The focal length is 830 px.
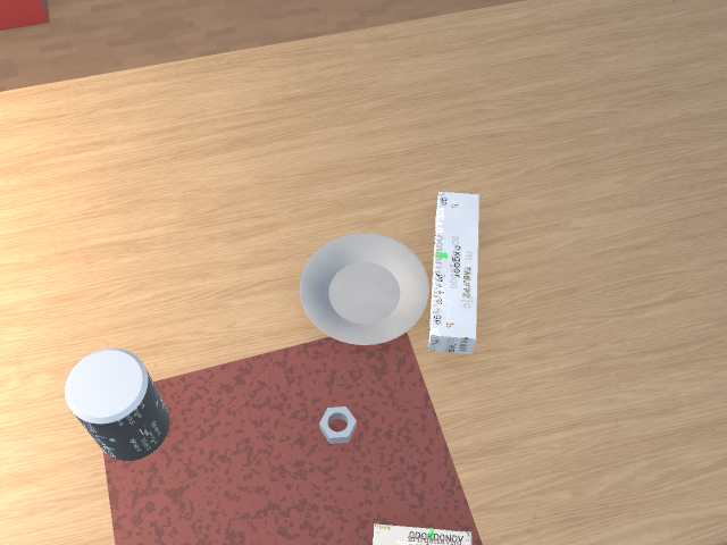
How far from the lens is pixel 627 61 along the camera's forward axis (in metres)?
1.109

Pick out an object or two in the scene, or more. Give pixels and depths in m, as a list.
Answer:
- box [454,274]: 0.889 m
- can [118,404]: 0.733 m
- plate [364,288]: 0.919 m
- nut [333,416]: 0.834 m

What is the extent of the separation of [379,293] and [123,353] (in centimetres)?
29.0

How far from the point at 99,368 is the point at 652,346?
22.34 inches

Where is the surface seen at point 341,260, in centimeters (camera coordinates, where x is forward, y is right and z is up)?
(93.3, -2.5, 1.3)

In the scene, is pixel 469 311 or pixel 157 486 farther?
pixel 469 311

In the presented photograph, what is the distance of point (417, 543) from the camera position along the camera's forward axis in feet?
2.464

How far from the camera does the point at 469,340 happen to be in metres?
0.853

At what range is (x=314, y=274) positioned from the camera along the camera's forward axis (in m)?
0.918

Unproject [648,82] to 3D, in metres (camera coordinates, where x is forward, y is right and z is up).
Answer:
(1.090, 0.375, 0.251)

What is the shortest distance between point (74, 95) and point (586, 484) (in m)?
0.784

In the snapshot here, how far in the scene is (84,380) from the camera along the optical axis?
74.5cm

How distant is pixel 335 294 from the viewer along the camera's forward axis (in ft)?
3.002

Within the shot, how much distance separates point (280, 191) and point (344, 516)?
0.397 m

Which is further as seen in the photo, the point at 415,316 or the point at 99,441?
the point at 415,316

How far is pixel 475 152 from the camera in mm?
1027

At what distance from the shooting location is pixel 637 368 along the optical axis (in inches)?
34.41

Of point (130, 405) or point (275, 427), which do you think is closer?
point (130, 405)
